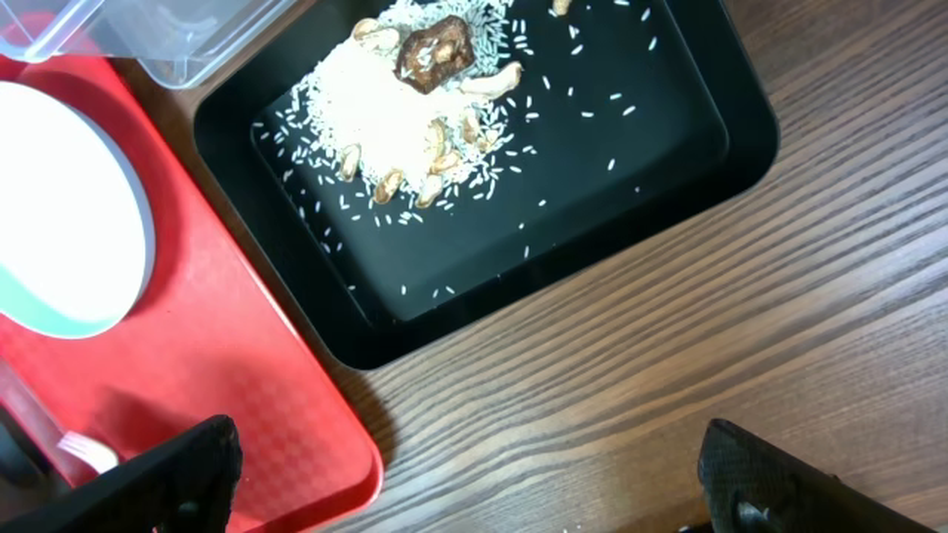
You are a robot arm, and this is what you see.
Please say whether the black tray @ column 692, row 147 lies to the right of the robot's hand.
Yes.
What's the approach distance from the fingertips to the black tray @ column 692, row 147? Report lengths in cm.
19.0 centimetres.
